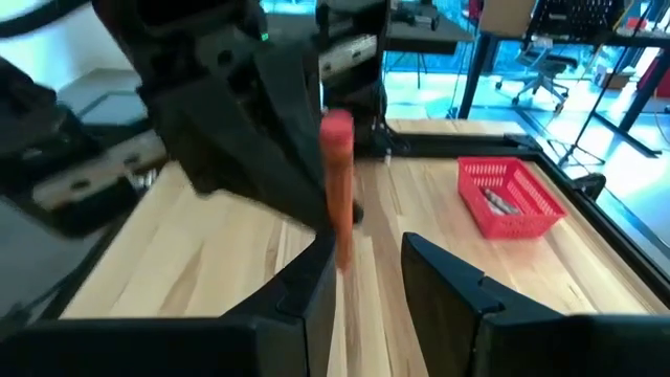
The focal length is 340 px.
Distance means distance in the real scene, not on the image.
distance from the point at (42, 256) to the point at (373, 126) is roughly 53.6 cm
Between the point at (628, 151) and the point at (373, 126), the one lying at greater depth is the point at (628, 151).
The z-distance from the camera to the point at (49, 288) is 38.8 cm.
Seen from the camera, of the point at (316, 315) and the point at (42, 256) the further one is the point at (42, 256).
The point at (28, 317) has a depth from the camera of 35.0 cm.
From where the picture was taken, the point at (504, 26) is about 208.7 cm away.
